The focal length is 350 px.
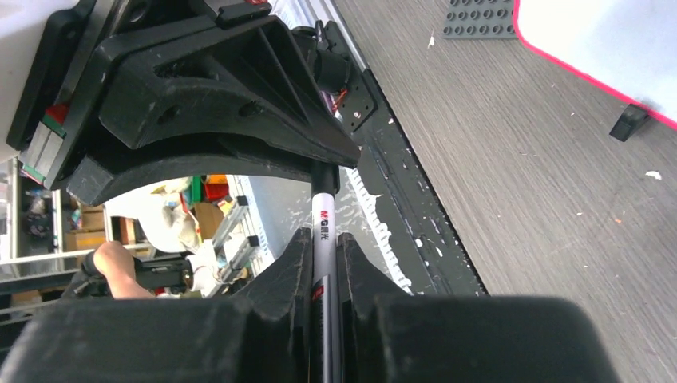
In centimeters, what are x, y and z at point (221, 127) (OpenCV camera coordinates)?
(-3.9, -2.3, 11.8)

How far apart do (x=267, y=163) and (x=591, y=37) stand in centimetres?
28.4

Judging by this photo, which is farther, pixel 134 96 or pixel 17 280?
pixel 17 280

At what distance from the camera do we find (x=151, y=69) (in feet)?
0.279

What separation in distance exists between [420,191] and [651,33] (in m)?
0.279

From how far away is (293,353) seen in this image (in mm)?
70

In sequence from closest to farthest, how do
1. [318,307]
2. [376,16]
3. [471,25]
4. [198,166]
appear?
[318,307]
[198,166]
[471,25]
[376,16]

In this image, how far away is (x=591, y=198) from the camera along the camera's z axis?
0.317 meters

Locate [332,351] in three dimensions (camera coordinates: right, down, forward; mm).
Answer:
(0, 44, 97)

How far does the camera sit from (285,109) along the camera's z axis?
0.490 feet

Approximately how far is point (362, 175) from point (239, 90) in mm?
455

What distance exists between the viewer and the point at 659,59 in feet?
0.775

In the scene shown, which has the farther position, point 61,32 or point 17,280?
point 17,280

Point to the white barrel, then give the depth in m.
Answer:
(322, 209), 0.151 m

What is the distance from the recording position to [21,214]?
3171mm

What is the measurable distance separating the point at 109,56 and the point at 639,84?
13.34 inches

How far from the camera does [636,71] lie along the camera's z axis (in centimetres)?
25.5

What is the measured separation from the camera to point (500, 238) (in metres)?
0.387
